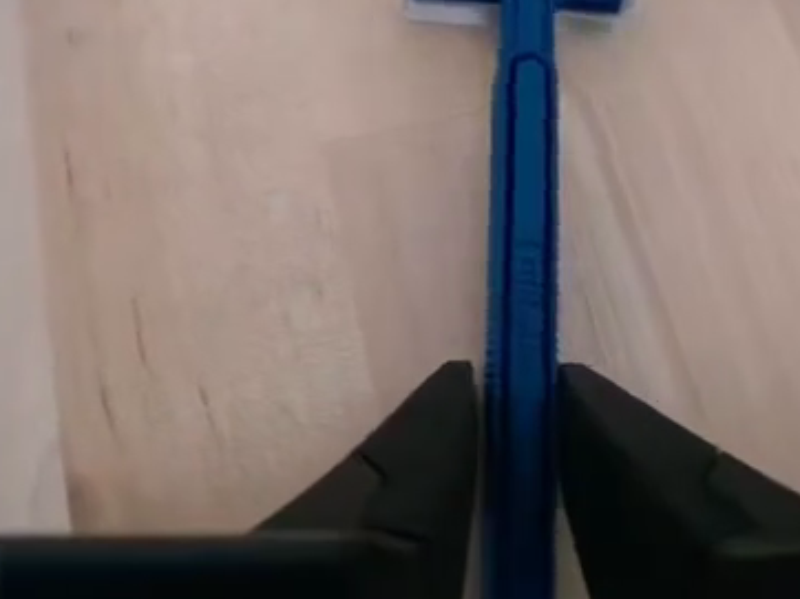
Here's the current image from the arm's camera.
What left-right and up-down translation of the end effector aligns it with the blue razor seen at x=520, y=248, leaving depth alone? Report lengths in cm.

Right 0.0 cm, then up 2.3 cm.

